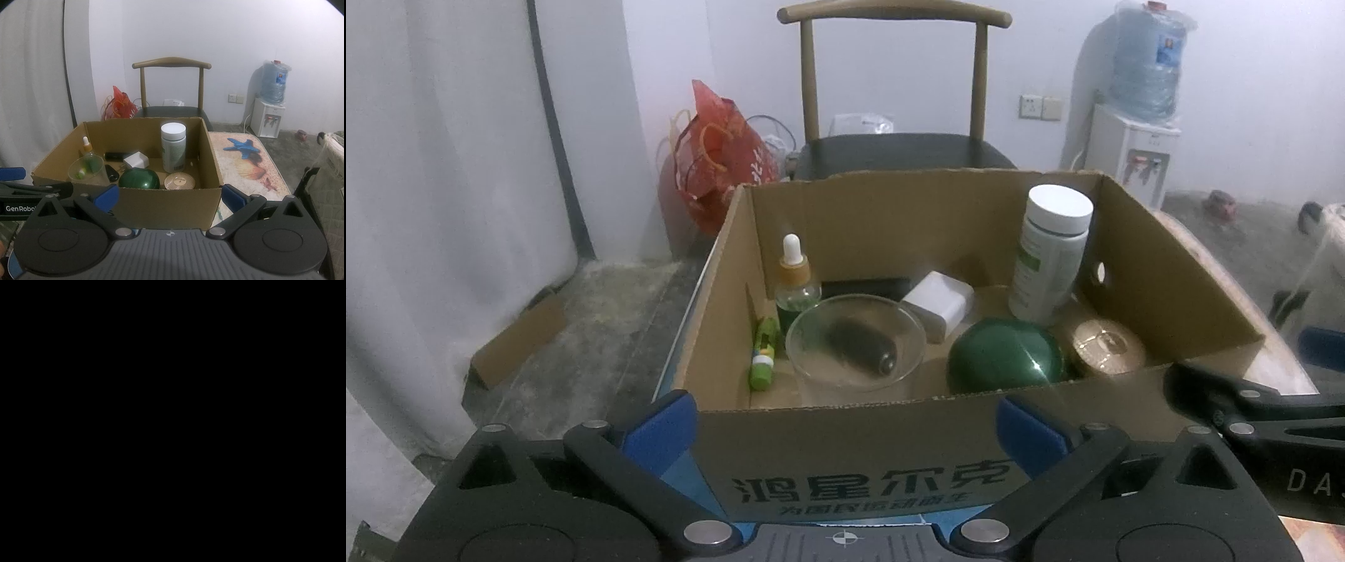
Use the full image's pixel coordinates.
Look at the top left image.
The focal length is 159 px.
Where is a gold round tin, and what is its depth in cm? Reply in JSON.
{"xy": [179, 181], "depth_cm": 27.6}
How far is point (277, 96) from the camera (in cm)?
117.7
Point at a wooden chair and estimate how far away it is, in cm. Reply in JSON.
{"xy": [171, 62], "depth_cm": 80.8}
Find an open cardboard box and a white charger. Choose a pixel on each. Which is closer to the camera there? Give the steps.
Open cardboard box: at (167, 204), depth ≈ 18.8 cm
White charger: at (136, 160), depth ≈ 35.8 cm
Depths: 18.8 < 35.8
Closer: open cardboard box
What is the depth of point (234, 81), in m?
1.389
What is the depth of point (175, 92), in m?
1.569
